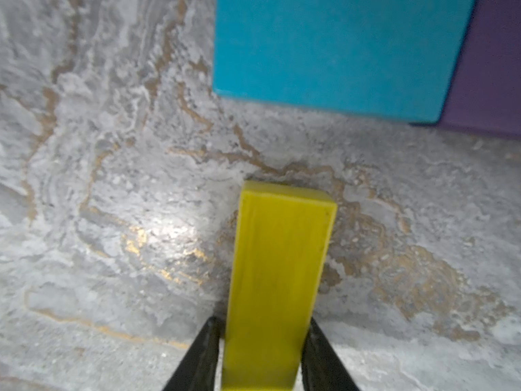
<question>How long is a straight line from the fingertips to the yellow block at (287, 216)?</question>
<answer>around 5.4 centimetres</answer>
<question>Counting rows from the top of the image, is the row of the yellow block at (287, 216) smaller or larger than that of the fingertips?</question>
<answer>smaller</answer>
